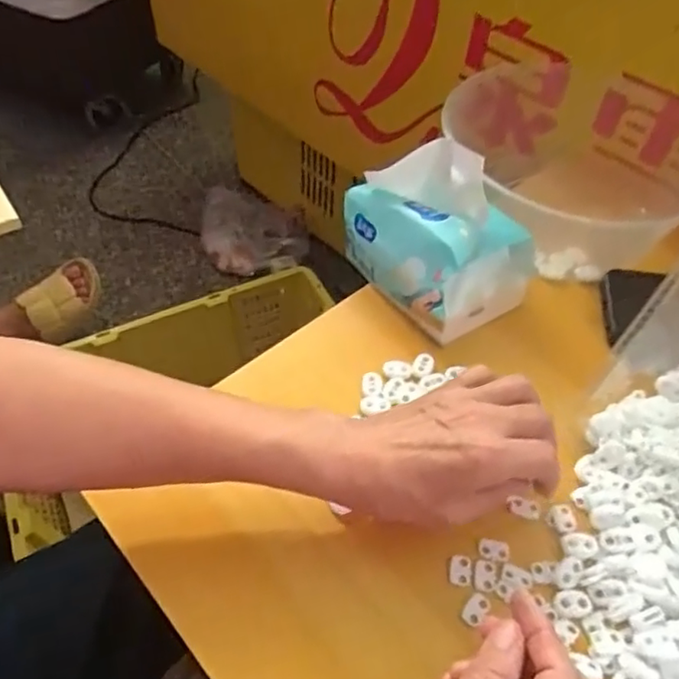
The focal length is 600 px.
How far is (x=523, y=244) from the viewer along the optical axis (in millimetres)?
460

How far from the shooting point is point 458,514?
350 millimetres

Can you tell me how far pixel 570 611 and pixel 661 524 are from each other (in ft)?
0.28

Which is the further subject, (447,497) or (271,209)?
(271,209)

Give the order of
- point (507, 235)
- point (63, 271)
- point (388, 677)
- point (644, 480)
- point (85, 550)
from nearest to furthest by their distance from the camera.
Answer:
1. point (388, 677)
2. point (644, 480)
3. point (507, 235)
4. point (85, 550)
5. point (63, 271)

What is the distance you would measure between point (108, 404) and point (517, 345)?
12.84 inches

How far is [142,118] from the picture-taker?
4.799 feet

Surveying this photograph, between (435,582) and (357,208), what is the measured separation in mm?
294

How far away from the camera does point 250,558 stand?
37.7cm

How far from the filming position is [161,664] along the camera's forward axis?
0.48 meters

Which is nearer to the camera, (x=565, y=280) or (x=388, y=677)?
(x=388, y=677)

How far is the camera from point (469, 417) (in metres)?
0.35

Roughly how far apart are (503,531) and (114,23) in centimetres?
133.8

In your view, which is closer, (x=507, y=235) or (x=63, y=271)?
(x=507, y=235)

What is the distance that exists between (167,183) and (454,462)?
1.26 metres

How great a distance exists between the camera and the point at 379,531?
38.3cm

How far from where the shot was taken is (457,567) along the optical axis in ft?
1.22

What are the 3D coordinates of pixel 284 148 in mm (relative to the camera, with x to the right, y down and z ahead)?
(-145, -506, 1594)

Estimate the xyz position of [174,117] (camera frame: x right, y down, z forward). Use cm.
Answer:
(-40.6, -54.7, 148.1)

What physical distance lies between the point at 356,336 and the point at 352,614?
207 millimetres

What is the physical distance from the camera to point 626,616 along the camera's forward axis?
0.35 meters

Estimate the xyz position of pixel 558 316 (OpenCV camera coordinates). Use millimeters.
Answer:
(186, -19, 511)

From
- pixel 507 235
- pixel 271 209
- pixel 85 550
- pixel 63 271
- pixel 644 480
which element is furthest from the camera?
pixel 271 209
